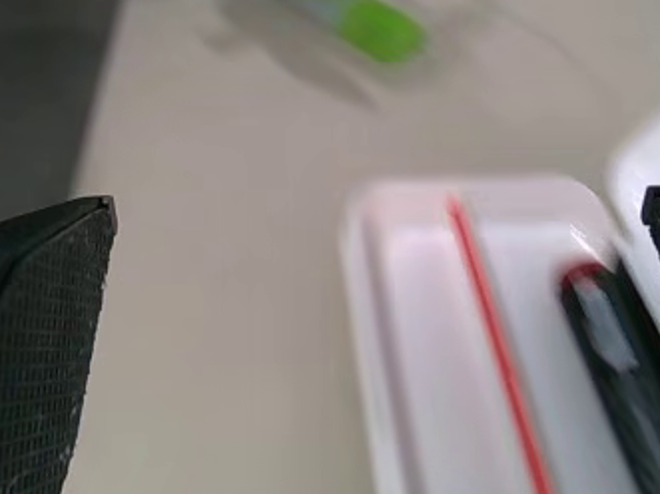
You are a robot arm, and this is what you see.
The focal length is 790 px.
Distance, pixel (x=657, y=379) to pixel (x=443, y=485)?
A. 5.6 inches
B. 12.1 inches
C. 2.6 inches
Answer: C.
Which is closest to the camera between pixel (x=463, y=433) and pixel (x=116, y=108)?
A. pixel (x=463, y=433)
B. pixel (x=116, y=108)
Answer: A.
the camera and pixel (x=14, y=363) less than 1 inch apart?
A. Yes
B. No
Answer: B.
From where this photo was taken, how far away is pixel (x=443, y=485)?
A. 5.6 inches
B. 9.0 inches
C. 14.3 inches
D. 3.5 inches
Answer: B.
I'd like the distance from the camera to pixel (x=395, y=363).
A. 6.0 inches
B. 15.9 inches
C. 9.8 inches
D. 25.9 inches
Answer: C.
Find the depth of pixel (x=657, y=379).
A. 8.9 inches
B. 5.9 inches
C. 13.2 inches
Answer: A.
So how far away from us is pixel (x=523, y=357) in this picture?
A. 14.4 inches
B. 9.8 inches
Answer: B.
